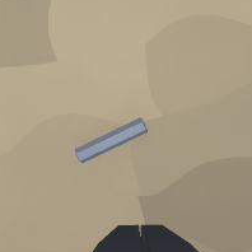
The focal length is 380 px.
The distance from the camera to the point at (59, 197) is 18 centimeters.
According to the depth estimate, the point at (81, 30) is 17 centimeters from the camera.
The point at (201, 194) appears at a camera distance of 18 centimeters.
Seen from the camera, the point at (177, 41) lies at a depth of 17 centimeters.
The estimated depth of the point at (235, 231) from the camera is 18 centimeters.
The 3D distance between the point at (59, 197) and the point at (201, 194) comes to 7 centimeters.
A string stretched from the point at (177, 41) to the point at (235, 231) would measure 9 centimeters.
